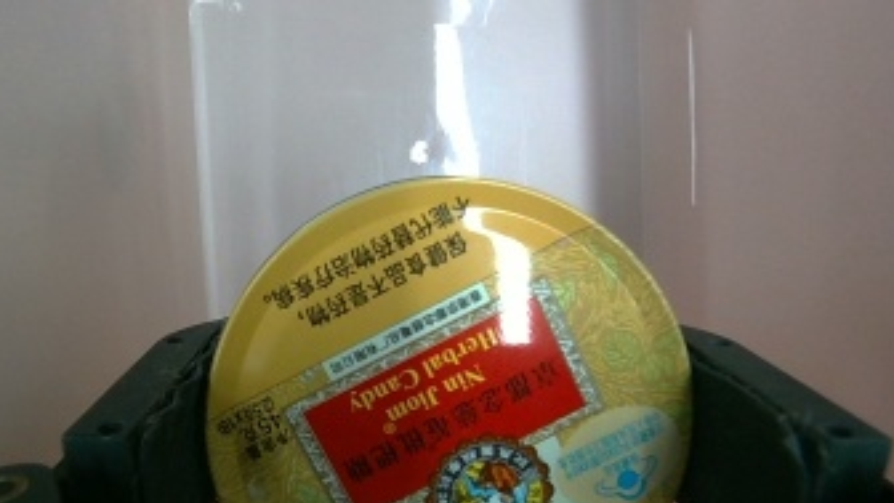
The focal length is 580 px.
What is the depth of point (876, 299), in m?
0.20
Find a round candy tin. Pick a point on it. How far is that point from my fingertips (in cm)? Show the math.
Where the fingertips would meet: pixel (433, 352), depth ≈ 11.2 cm
Round candy tin: pixel (448, 432), depth ≈ 7.8 cm
Ahead = object depth − fingertip depth = 7.8 − 11.2 = -3.4 cm
Right of the fingertips ≈ -0.1 cm
Down from the fingertips ≈ 0.9 cm
Total distance = √(ahead² + right² + down²) = √((-3.4)² + (-0.1)² + 0.9²) = 3.5 cm
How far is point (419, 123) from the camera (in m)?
0.19
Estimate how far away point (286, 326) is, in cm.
7.7
